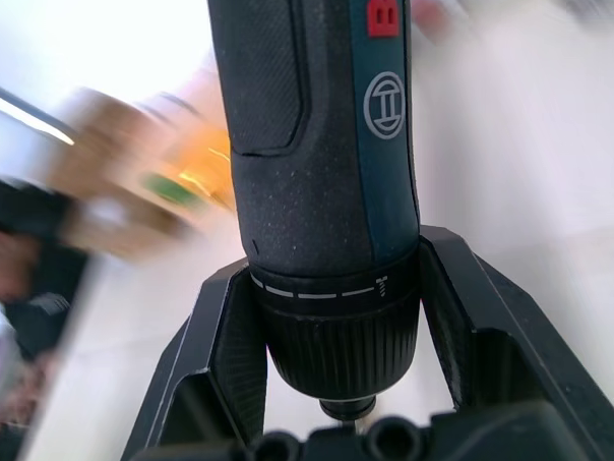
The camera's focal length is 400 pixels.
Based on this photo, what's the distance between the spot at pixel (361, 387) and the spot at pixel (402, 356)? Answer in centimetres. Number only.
1.1
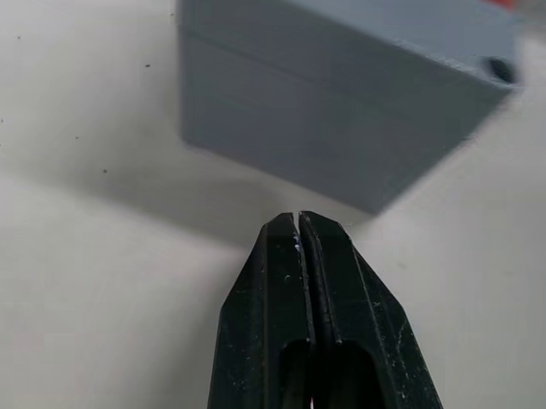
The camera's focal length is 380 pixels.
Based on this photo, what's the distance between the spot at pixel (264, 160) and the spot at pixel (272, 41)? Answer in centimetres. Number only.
4.1
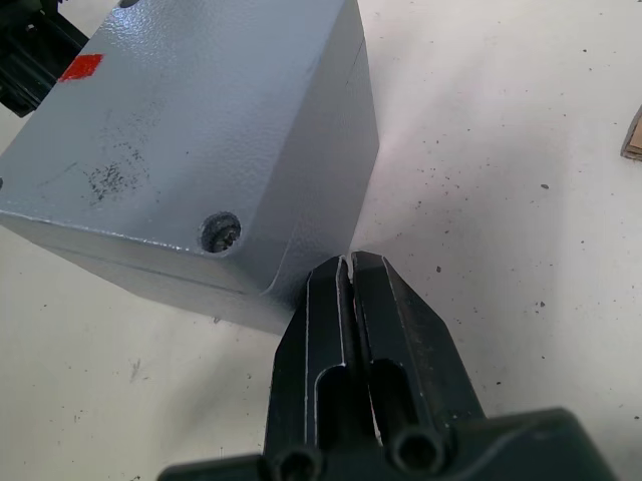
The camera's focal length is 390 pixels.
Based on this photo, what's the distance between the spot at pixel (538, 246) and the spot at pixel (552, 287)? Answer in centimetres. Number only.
1.2
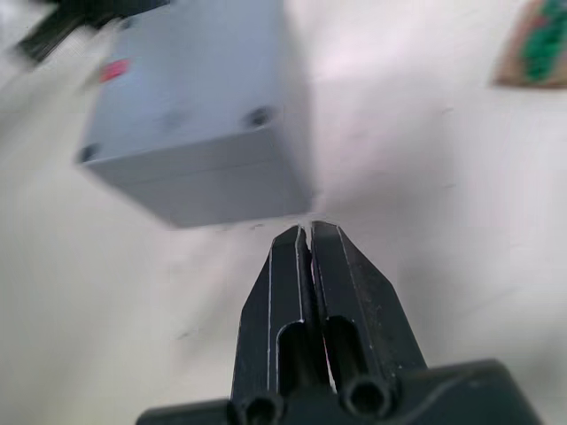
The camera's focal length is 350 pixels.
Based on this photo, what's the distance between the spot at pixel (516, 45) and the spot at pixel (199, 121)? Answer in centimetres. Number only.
14.6
